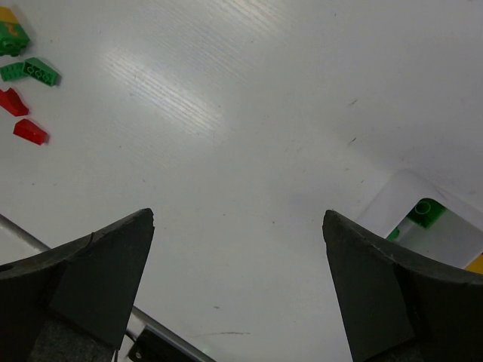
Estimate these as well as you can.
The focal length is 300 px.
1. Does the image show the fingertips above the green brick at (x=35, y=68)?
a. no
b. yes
a
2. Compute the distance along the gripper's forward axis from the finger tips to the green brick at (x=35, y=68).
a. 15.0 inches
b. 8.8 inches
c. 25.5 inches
b
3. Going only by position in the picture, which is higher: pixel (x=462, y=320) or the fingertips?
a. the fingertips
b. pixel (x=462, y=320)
a
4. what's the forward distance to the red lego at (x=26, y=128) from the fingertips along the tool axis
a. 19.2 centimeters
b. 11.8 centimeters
a
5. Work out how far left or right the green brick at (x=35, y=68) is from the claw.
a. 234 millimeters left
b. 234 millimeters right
a
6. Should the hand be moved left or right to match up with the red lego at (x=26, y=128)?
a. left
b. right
a
